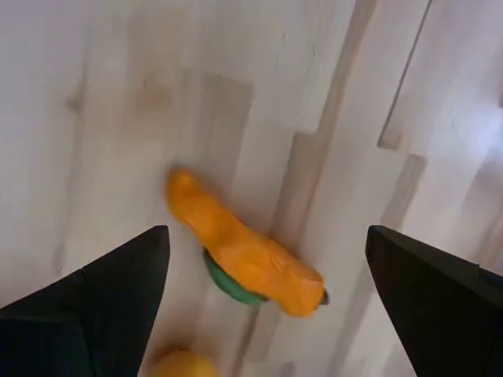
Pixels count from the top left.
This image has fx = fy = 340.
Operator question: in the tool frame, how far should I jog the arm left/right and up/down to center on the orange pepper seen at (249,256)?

0.8 centimetres left and 4.8 centimetres down

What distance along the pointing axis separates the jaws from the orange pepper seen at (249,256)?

about 7.1 centimetres

